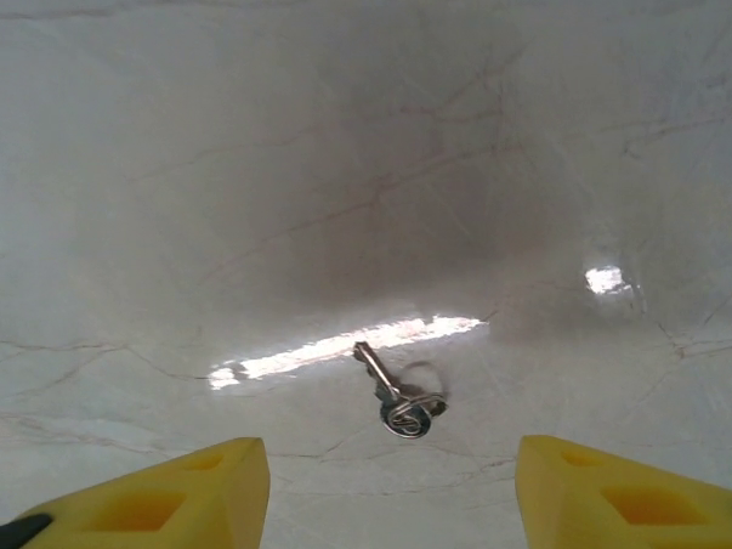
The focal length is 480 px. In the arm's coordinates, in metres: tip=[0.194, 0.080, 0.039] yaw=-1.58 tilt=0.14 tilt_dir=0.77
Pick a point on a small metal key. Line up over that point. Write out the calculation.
Small metal key: at (408, 413)
Spot straight below the gripper: (402, 372)
Gap right in the image ≈ 0.002 m
Gap up in the image ≈ -0.012 m
Image right, in the arm's axes = (cos(yaw), sin(yaw)) = (cos(-1.58), sin(-1.58)) = (-0.009, -1.000)
Image up, in the arm's axes = (-sin(yaw), cos(yaw)) = (1.000, -0.009)
Move = gap right · image right + gap up · image up = 0.002 · (-0.009, -1.000) + (-0.012) · (1.000, -0.009) = (-0.012, -0.002) m
Goal = tip + move = (0.194, 0.080) + (-0.012, -0.002) = (0.182, 0.078) m
Length of the move = √((-0.012)² + (-0.002)²) = 0.012 m
Lined up before the move (within 0.02 m)? 0.012 < 0.02, so yes
